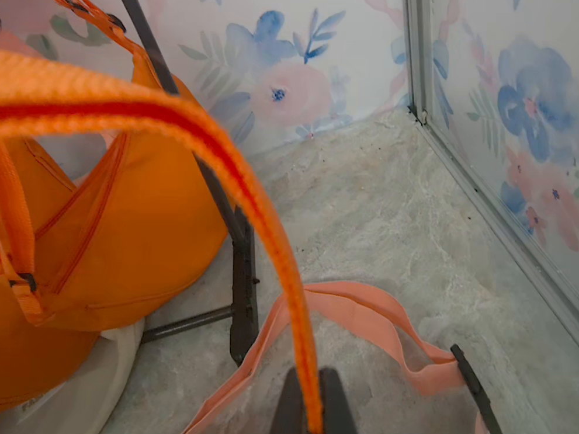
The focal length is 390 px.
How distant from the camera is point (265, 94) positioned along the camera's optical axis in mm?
685

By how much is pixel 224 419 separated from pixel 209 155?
0.44m

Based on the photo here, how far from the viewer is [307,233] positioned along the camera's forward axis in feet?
1.94

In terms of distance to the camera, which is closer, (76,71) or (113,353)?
(76,71)

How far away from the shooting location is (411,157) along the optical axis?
637 mm

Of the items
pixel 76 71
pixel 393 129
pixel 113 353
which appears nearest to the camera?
pixel 76 71

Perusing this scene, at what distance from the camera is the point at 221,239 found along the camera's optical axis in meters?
0.56

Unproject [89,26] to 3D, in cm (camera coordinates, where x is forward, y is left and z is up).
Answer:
(57.4, 29.1, 26.3)

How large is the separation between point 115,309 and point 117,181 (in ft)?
0.44

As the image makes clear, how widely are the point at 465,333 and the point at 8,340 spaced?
486 mm

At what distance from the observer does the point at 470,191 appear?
0.57m

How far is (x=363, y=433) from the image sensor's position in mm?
411

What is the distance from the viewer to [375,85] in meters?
0.70

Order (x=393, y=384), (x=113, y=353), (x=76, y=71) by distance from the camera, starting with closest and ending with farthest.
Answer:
(x=76, y=71) → (x=393, y=384) → (x=113, y=353)

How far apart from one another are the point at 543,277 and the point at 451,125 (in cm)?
28.8

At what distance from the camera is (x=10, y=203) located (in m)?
0.37

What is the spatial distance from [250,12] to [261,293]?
15.60 inches

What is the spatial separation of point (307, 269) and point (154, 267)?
193mm

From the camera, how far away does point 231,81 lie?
66.1 centimetres

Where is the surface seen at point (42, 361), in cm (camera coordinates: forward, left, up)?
(45.7, 25.7, -13.8)

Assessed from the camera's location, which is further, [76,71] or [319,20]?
[319,20]

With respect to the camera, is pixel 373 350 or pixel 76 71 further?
pixel 373 350

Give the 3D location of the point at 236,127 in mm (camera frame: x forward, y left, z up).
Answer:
(717, 96, 157)
